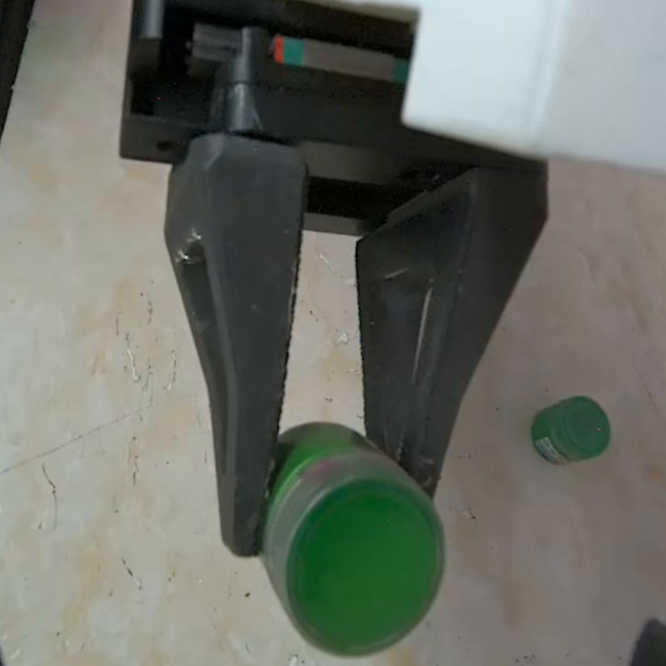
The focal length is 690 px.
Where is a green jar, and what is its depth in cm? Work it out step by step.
Position in the image: (356, 551)
Opposite edges: (264, 526), (444, 557)
Span in pixels = √((444 - 264)² + (557 - 526)²) = 183 px
True span ≈ 3.5 cm
Depth = focal length × true span / span in pixels = 690 × 3.5 / 183 = 13.2 cm
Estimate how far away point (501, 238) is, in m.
0.141
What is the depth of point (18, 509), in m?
0.346
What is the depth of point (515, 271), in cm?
14.3
